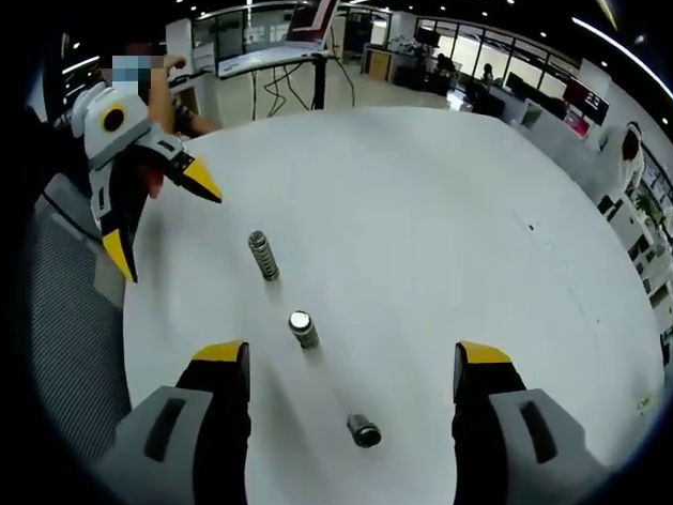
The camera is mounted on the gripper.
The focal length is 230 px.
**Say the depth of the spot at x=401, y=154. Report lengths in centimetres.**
36.6 centimetres

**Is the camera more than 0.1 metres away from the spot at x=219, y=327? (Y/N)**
Y

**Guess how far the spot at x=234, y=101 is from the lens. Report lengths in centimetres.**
238.5 centimetres

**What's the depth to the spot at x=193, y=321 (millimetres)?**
180 millimetres

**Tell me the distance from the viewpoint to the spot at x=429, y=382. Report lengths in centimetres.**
15.5 centimetres

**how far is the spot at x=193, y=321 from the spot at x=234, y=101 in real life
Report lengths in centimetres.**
332.9 centimetres

